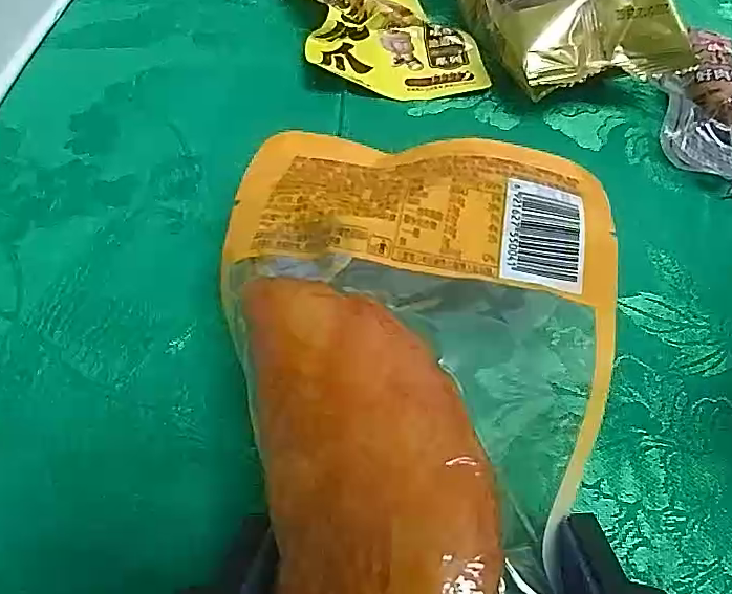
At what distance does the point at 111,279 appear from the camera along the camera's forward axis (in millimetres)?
178

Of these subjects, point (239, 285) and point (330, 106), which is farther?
point (330, 106)

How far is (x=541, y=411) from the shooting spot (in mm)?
119

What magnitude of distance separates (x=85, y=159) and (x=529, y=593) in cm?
19.6

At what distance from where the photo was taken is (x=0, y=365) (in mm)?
157

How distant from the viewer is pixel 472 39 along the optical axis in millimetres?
258

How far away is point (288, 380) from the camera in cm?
11.2

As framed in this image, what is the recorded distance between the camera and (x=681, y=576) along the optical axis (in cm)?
12.7

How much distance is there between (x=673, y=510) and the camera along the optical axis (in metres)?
0.138

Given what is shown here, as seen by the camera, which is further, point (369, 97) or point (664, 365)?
point (369, 97)

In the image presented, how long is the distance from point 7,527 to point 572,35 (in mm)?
240

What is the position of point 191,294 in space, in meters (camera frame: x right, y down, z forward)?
(-0.048, -0.001, 0.174)

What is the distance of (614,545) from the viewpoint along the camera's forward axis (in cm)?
13.3

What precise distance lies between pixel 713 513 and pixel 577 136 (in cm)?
14.6

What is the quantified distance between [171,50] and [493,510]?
240 mm

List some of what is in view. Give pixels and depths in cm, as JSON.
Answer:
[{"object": "orange vacuum pack", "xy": [399, 421], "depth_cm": 10.0}, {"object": "green patterned tablecloth", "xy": [42, 233], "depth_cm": 18.9}, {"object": "yellow packet", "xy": [378, 23], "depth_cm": 25.5}, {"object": "gold bag", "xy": [566, 2], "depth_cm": 22.3}]

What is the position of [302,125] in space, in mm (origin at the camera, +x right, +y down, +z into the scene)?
(-23, -61, 225)

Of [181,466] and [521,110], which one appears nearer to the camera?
[181,466]
